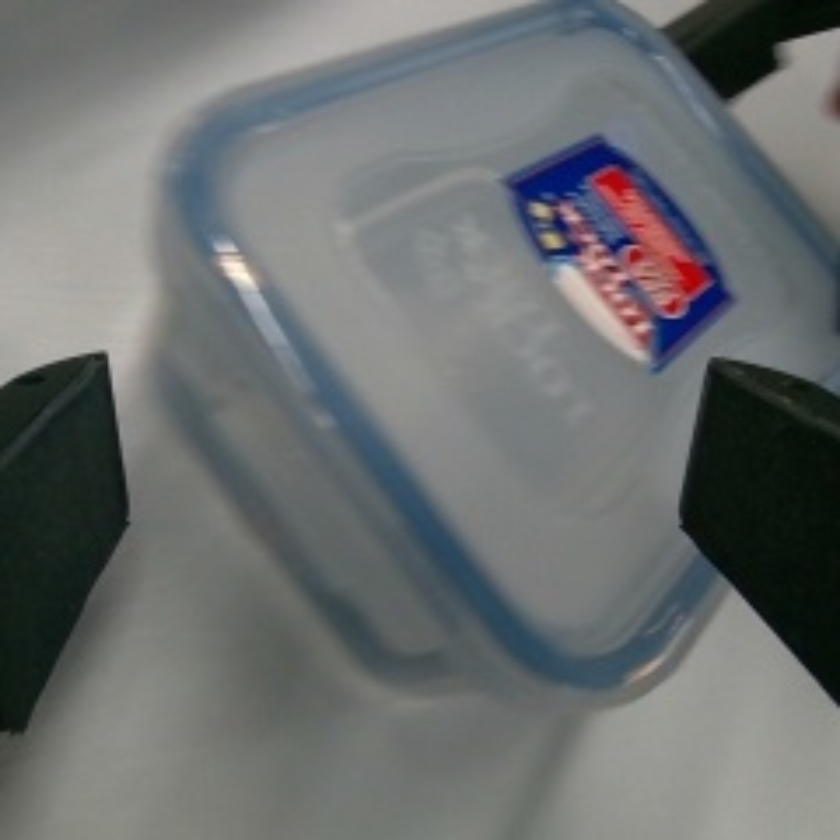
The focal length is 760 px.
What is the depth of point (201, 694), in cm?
11.6
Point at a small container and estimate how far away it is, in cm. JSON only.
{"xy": [484, 222], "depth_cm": 10.7}
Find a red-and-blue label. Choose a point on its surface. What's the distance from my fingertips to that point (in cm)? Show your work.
Where the fingertips would meet: pixel (421, 433), depth ≈ 11.2 cm
Red-and-blue label: pixel (617, 243), depth ≈ 11.7 cm
Forward = object depth − fingertip depth = 11.7 − 11.2 = 0.5 cm
Right of the fingertips ≈ 3.1 cm
Down from the fingertips ≈ -2.9 cm
Straight-line distance = √(forward² + right² + down²) = √(0.5² + 3.1² + (-2.9)²) = 4.3 cm
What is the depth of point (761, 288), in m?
0.129
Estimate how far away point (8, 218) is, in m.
0.136
